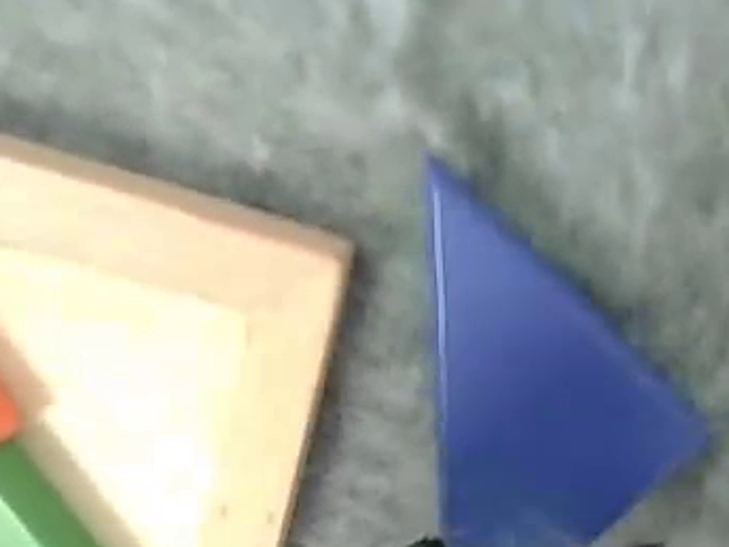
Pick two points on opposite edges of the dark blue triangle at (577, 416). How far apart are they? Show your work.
Real span ≈ 3.4 cm
Endpoints: (437, 418), (702, 416)
Apparent span = √((702 - 437)² + (418 - 416)²) = 265 px
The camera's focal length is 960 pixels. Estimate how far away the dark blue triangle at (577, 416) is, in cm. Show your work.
Depth = focal length × real span / apparent span = 960 × 3.4 / 265 = 12.3 cm
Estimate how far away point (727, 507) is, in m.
0.14
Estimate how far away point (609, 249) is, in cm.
12.5
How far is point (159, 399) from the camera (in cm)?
13.1
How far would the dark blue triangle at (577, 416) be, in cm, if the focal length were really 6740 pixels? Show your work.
Depth = focal length × real span / apparent span = 6740 × 3.4 / 265 = 86.5 cm
